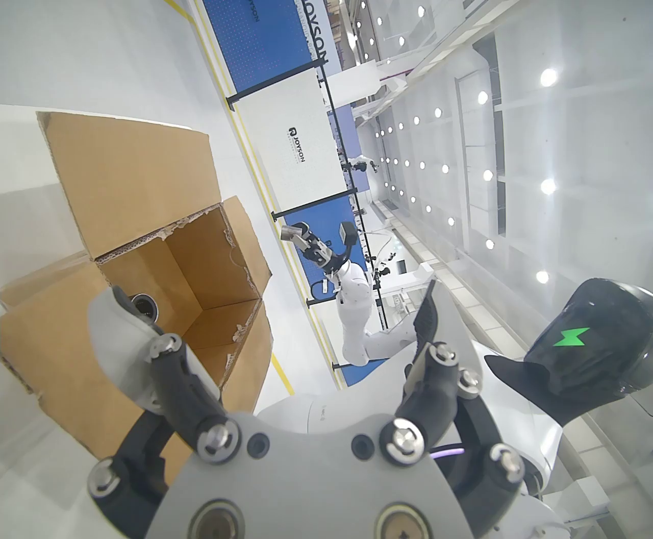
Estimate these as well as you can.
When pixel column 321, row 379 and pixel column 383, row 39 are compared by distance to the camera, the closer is pixel column 321, row 379.
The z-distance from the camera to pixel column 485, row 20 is 3.7m.
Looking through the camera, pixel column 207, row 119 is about 2.1m away.
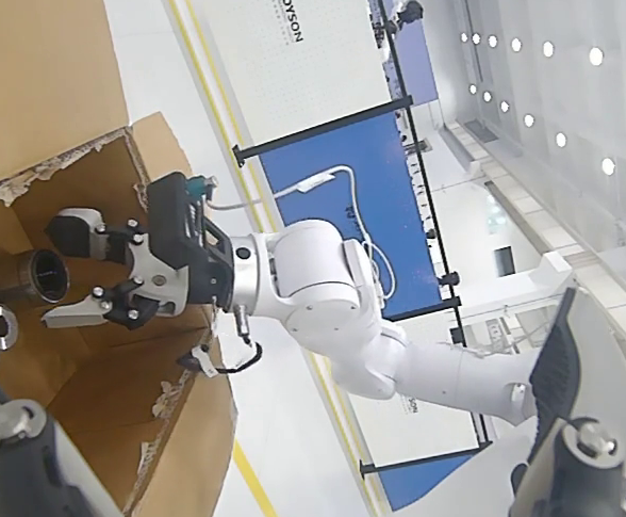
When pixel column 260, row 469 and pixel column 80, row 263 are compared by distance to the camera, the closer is pixel column 80, row 263.
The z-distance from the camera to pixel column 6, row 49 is 0.3m.
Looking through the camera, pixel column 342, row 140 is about 3.2m away.
